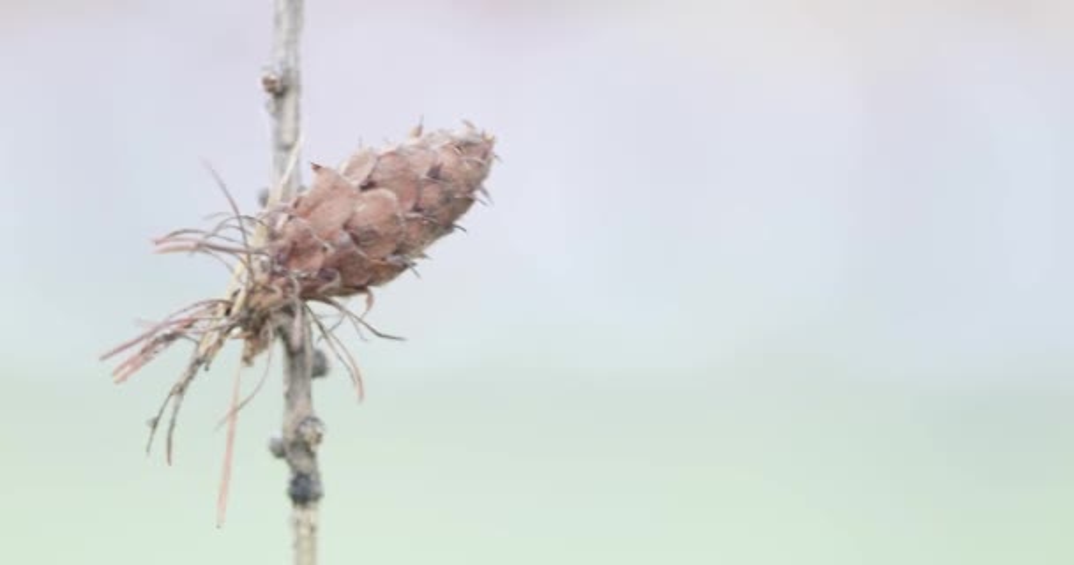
### Depth reading at the dry pine cone at 378,210 (centimetres)? A rough figure will do.
Its depth is about 36 cm.

### how long the dry pine cone at 378,210 in real life
Use centimetres. A rough figure will do.
About 3 cm.

